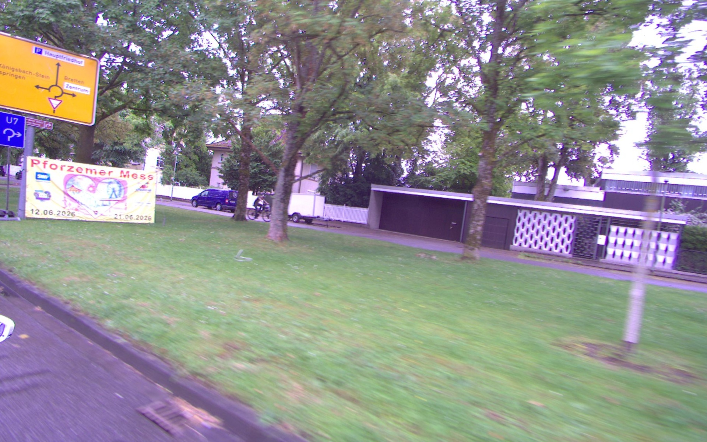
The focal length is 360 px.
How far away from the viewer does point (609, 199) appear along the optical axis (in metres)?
26.5

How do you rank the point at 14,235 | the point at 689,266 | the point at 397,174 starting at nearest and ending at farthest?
the point at 14,235 < the point at 689,266 < the point at 397,174

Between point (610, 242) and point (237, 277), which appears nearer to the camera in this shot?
point (237, 277)

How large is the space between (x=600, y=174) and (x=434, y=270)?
25.8 m

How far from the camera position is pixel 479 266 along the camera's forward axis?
11095 mm

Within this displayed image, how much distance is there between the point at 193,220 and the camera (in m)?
16.2

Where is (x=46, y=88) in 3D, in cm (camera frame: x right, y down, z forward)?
(-904, -400, 1065)

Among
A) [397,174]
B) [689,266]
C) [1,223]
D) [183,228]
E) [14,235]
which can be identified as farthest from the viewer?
[397,174]

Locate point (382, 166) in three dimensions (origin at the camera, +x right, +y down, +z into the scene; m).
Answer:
(2.28, -5.18, 30.53)

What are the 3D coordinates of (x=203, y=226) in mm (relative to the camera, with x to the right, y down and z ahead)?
(-5741, -151, 13720)

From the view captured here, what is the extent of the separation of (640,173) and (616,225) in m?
3.78

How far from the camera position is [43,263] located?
598cm

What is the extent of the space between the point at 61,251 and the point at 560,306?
9.60 m

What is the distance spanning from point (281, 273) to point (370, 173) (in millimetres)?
25021

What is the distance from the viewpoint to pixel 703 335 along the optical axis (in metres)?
5.69

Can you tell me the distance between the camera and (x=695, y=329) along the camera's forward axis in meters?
6.08

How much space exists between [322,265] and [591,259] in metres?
20.4

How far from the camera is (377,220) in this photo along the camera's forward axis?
30.2 metres

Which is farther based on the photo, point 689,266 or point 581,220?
point 581,220

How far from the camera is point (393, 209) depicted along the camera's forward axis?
30.1 metres

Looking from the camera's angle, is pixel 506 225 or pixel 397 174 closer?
pixel 506 225

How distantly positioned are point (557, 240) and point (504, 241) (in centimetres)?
310

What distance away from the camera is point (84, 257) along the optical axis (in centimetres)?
674
